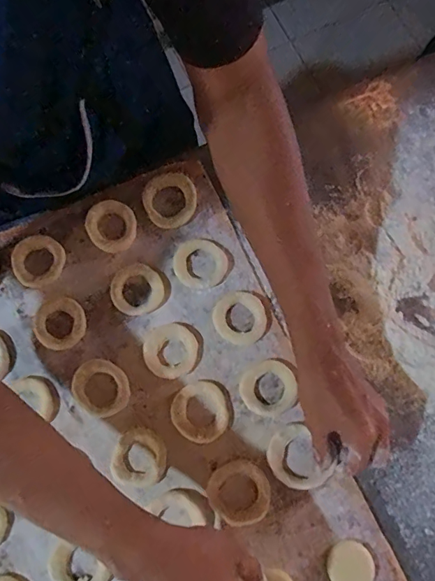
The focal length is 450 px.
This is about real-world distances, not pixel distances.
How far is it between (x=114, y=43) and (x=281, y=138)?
21.5cm

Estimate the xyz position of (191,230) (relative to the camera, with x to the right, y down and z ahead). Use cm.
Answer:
(-3.0, -7.0, 52.2)

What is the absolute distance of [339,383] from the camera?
0.412 meters

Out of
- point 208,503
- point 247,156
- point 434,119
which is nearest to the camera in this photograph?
point 247,156

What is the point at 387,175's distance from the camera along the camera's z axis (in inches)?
21.33

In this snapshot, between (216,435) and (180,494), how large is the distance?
0.225 feet

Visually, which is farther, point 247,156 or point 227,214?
point 227,214

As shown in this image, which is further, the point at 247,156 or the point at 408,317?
the point at 408,317

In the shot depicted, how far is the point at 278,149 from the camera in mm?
373

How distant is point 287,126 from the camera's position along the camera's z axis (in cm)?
37.2

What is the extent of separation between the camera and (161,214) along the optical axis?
0.520m

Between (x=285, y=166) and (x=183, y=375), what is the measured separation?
0.790 feet

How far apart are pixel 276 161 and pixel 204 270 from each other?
16.9cm

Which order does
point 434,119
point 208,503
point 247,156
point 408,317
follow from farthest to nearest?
point 434,119 → point 408,317 → point 208,503 → point 247,156

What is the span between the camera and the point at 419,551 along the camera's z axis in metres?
0.457

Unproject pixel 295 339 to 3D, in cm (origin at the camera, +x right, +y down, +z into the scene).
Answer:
(7.4, 4.6, 42.4)

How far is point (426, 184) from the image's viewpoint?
0.534m

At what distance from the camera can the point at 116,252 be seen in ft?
1.679

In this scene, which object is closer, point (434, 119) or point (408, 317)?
point (408, 317)

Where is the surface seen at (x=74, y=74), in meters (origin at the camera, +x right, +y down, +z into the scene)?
(-0.149, -0.225, 0.461)

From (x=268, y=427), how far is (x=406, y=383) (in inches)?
6.19

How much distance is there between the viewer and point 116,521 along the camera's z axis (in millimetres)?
348

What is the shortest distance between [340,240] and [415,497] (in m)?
0.285
